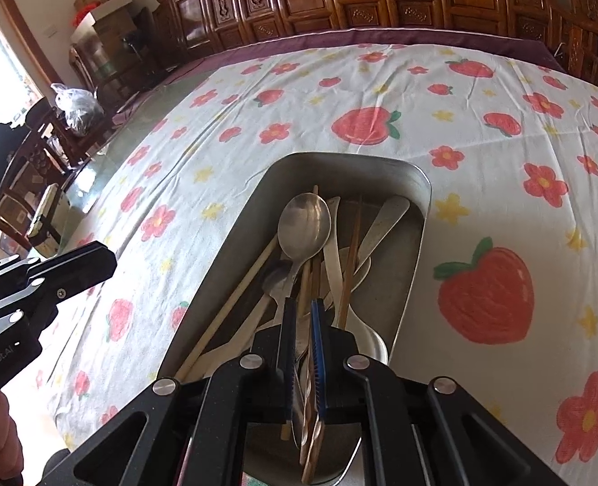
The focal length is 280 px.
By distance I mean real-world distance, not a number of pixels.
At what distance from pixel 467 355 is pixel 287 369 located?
0.436 feet

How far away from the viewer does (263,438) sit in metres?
0.152

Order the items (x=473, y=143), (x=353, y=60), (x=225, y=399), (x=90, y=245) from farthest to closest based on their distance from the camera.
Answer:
(x=353, y=60), (x=473, y=143), (x=90, y=245), (x=225, y=399)

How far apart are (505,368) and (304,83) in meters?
0.454

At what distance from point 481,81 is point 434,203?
0.885ft

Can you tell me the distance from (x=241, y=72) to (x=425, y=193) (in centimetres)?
55.1

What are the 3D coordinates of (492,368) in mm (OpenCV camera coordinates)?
(124, 81, 134)

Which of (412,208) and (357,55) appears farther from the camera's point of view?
(357,55)

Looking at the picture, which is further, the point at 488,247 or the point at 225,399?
the point at 488,247

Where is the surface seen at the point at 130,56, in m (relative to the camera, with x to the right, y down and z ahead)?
(-1.053, -1.152, 1.197)

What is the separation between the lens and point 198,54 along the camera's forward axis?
128.8 cm

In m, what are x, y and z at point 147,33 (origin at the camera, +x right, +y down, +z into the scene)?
(-0.974, -1.332, 1.196)

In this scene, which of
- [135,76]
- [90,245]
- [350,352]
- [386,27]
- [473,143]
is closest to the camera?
[350,352]

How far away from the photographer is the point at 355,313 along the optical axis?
0.604 ft

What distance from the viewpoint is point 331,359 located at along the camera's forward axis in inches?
3.30

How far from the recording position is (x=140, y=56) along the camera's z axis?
1178 millimetres

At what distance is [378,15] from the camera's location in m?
0.807

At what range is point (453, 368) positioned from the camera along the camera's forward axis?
14.4cm

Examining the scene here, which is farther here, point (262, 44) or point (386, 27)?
point (262, 44)

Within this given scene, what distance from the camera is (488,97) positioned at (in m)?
0.269

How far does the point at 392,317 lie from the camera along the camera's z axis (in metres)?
0.175

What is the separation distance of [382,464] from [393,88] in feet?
1.316

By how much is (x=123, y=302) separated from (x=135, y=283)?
0.026 metres
